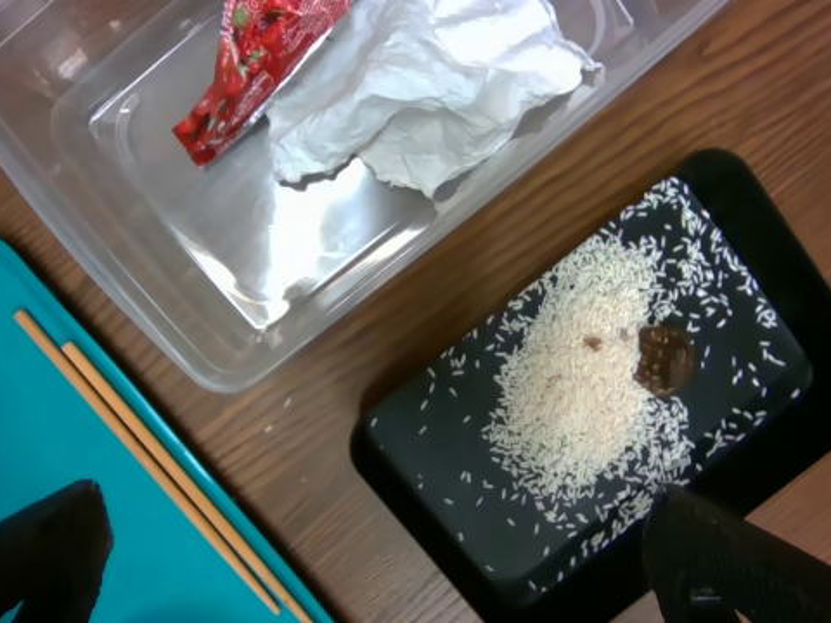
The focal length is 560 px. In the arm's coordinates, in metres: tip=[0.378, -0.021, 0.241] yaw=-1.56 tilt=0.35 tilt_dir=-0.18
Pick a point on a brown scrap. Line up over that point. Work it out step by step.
Brown scrap: at (663, 353)
Spot straight below the gripper: (347, 331)
Error right in the picture ≈ 0.194 m
Error up in the picture ≈ -0.012 m
Picture right, in the arm's axes = (cos(yaw), sin(yaw)) = (cos(-1.56), sin(-1.56)) = (0.011, -1.000)
Picture up, in the arm's axes = (-sin(yaw), cos(yaw)) = (1.000, 0.011)
Move = error right · picture right + error up · picture up = 0.194 · (0.011, -1.000) + (-0.012) · (1.000, 0.011) = (-0.010, -0.194) m
Target = tip + move = (0.378, -0.021) + (-0.010, -0.194) = (0.368, -0.215) m
Length of the move = √((-0.010)² + (-0.194)²) = 0.194 m
Lined up before moving (within 0.02 m)? 0.194 ≥ 0.02, so no
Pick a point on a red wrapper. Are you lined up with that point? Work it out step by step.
Red wrapper: at (250, 70)
Spot straight below the gripper: (347, 331)
Error right in the picture ≈ -0.051 m
Error up in the picture ≈ 0.142 m
Picture right, in the arm's axes = (cos(yaw), sin(yaw)) = (cos(-1.56), sin(-1.56)) = (0.011, -1.000)
Picture up, in the arm's axes = (-sin(yaw), cos(yaw)) = (1.000, 0.011)
Move = error right · picture right + error up · picture up = -0.051 · (0.011, -1.000) + 0.142 · (1.000, 0.011) = (0.141, 0.053) m
Target = tip + move = (0.378, -0.021) + (0.141, 0.053) = (0.519, 0.032) m
Length of the move = √(0.141² + 0.053²) = 0.151 m
Lined up (within 0.02 m)? 0.151 ≥ 0.02, so no
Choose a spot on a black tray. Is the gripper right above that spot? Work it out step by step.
Black tray: at (795, 346)
Spot straight below the gripper: (347, 331)
Error right in the picture ≈ 0.286 m
Error up in the picture ≈ -0.009 m
Picture right, in the arm's axes = (cos(yaw), sin(yaw)) = (cos(-1.56), sin(-1.56)) = (0.011, -1.000)
Picture up, in the arm's axes = (-sin(yaw), cos(yaw)) = (1.000, 0.011)
Move = error right · picture right + error up · picture up = 0.286 · (0.011, -1.000) + (-0.009) · (1.000, 0.011) = (-0.006, -0.286) m
Target = tip + move = (0.378, -0.021) + (-0.006, -0.286) = (0.372, -0.307) m
Length of the move = √((-0.006)² + (-0.286)²) = 0.286 m
Lined up (within 0.02 m)? 0.286 ≥ 0.02, so no
